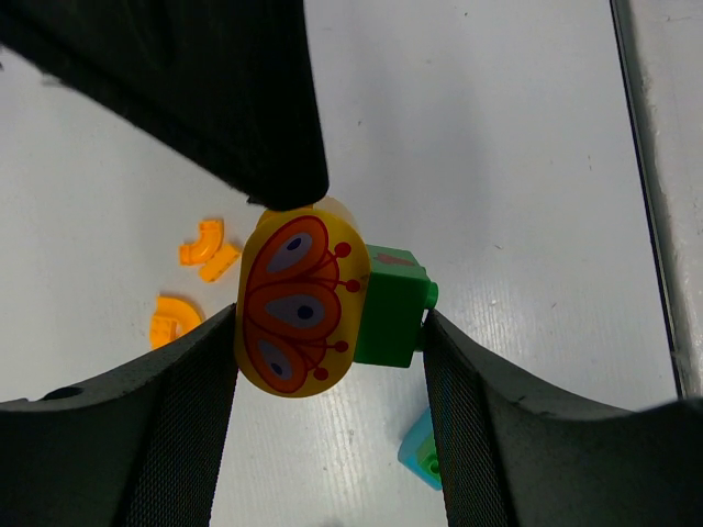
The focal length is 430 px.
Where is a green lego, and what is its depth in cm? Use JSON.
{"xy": [401, 291], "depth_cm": 13.3}
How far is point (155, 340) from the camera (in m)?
0.318
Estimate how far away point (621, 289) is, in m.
0.312
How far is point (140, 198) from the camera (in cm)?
32.6
